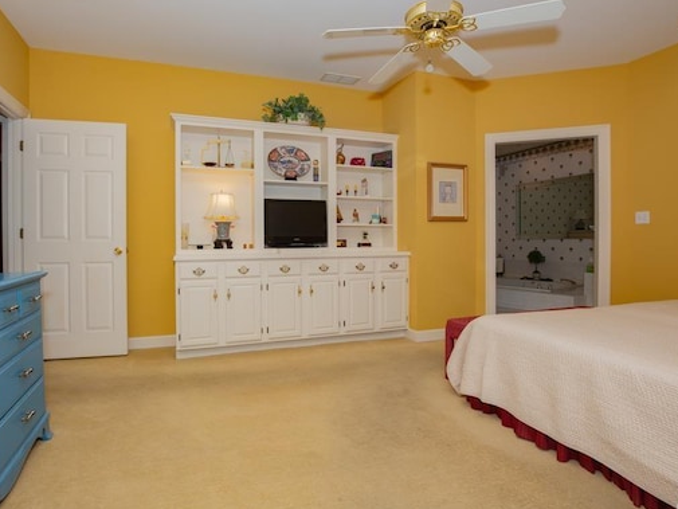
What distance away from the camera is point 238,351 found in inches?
139

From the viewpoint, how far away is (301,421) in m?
2.23

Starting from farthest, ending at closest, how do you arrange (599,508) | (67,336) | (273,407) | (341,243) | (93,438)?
(341,243), (67,336), (273,407), (93,438), (599,508)

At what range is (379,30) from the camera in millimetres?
2126

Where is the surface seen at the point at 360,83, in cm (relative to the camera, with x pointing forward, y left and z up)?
(425, -23, 198)

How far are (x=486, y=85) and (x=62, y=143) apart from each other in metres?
4.35

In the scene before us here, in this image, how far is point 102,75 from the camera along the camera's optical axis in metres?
3.40

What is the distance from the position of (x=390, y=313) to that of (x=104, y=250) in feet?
9.54

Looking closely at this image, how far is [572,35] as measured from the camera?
335cm

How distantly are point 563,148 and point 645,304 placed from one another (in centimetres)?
395

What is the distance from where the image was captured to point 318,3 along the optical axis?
273 cm

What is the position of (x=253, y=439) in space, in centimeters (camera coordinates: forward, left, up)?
(201, 47, -100)

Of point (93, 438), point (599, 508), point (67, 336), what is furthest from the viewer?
point (67, 336)

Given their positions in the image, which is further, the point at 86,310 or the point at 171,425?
the point at 86,310

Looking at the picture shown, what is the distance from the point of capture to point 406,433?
214 cm

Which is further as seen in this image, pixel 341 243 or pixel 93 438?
pixel 341 243

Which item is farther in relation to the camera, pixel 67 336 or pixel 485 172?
pixel 485 172

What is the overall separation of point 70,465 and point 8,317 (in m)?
0.79

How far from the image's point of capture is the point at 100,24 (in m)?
2.86

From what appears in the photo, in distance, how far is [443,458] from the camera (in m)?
1.91

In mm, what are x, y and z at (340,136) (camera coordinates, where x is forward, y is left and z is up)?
(3950, 1, 1274)

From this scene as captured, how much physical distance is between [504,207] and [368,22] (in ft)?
16.0

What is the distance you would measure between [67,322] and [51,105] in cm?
205
